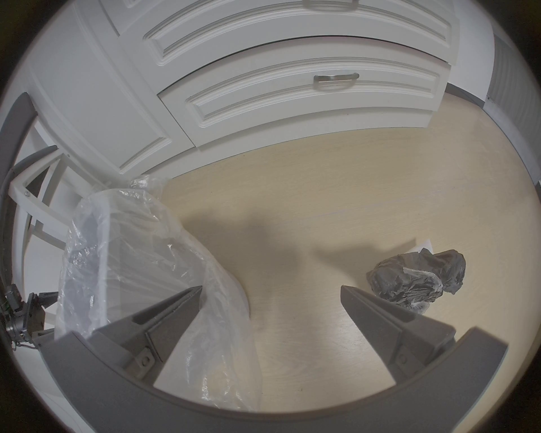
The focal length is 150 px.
Is pixel column 263, row 179 less than 20 centimeters from the camera? Return a boolean.
Answer: False
Guess how far pixel column 343, row 224 is from the lens. I need it in centimeters.
Answer: 26.5 centimeters
Okay, pixel column 328, row 234 versus pixel column 204, row 134: which one's closer to the camera?
Answer: Pixel column 328, row 234
